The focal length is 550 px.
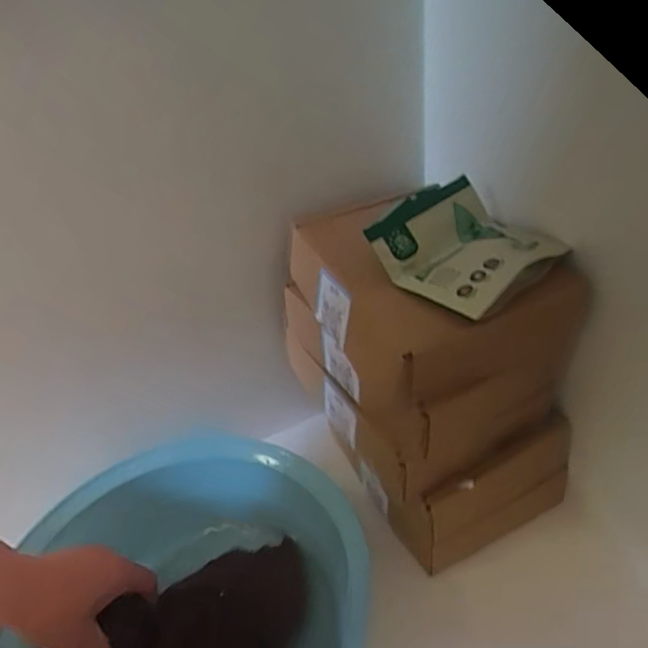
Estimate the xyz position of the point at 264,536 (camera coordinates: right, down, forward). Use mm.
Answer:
(-56, 201, 523)

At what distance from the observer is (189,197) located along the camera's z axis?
573mm

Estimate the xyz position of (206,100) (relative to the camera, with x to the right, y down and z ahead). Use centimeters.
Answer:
(-8.6, -16.5, 40.7)

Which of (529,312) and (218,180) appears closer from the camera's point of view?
(529,312)

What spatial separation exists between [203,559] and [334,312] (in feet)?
0.920

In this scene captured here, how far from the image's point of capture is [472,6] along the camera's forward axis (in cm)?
30.0

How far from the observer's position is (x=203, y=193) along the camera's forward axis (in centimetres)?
55.9

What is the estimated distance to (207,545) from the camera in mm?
533

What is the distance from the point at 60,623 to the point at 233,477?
0.181 m

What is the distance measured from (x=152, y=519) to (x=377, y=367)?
0.292m

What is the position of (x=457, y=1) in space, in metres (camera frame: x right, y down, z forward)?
(0.069, -0.168, 0.287)

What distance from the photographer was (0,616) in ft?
1.128

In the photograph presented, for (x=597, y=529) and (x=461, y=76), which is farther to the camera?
(x=597, y=529)

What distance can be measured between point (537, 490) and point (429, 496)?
0.130 meters

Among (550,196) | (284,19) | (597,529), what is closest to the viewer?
(284,19)

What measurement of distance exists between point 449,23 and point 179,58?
0.177 meters

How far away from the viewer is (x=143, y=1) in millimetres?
334

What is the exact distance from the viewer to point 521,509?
505mm

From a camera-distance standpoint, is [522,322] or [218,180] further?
[218,180]

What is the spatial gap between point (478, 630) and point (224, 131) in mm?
484

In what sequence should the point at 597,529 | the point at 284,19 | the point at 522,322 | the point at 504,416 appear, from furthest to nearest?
the point at 597,529 > the point at 504,416 > the point at 522,322 > the point at 284,19

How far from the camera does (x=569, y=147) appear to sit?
21.50 inches

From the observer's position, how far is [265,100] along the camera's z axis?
372 millimetres
